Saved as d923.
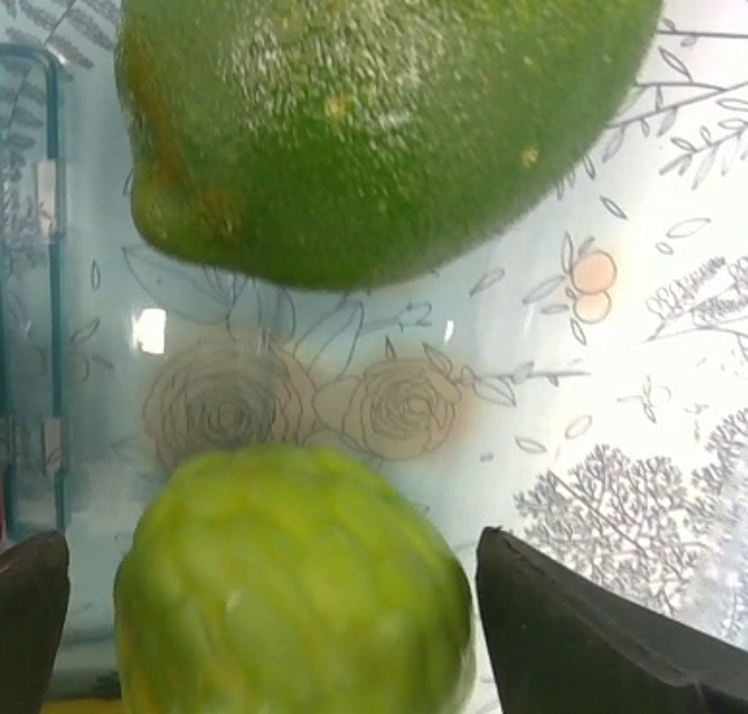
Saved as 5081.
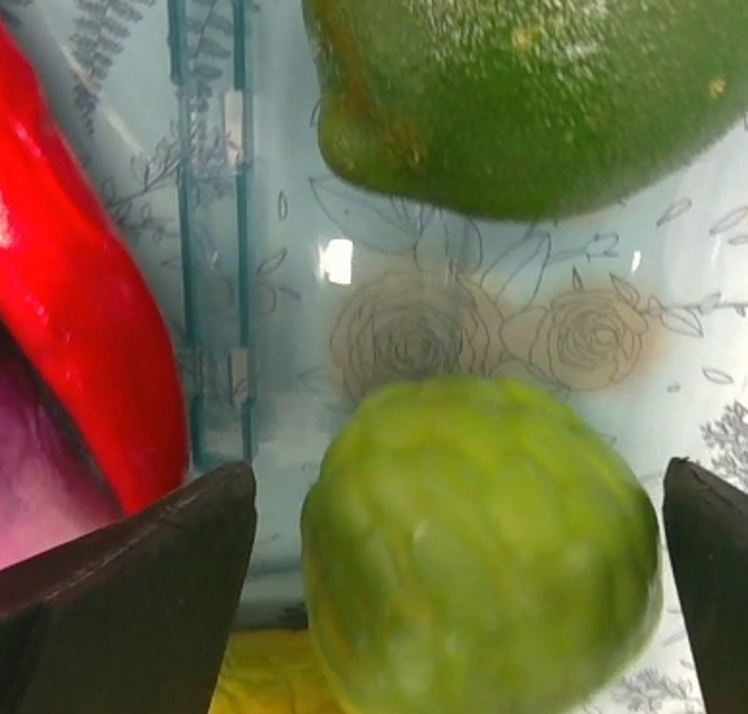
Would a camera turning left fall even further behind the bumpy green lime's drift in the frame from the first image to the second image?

yes

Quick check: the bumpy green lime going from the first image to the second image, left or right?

right

